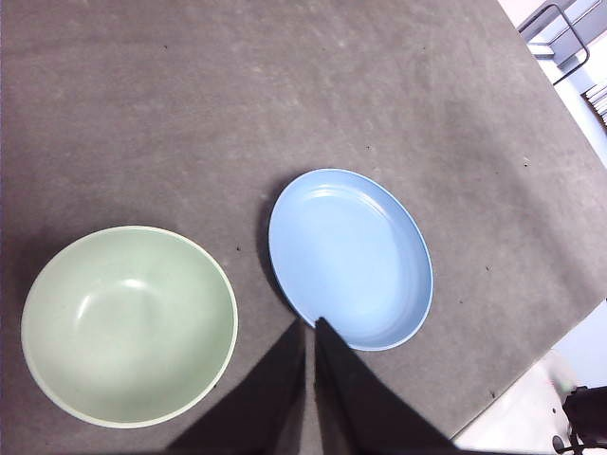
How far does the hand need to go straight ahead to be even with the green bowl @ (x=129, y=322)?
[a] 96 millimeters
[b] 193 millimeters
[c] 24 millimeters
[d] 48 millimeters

[b]

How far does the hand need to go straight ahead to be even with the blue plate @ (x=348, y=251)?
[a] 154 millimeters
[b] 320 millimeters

[b]

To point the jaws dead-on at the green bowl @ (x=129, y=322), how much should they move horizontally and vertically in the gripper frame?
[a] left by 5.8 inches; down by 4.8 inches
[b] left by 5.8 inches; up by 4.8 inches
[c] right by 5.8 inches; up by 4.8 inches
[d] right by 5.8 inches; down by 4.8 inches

[a]

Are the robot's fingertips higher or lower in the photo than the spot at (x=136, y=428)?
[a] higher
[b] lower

[a]

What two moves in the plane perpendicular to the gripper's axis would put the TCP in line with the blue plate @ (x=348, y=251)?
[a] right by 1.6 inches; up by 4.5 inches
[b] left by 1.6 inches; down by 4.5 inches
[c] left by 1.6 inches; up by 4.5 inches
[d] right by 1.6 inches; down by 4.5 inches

[d]

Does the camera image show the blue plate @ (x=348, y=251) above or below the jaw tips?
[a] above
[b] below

[a]

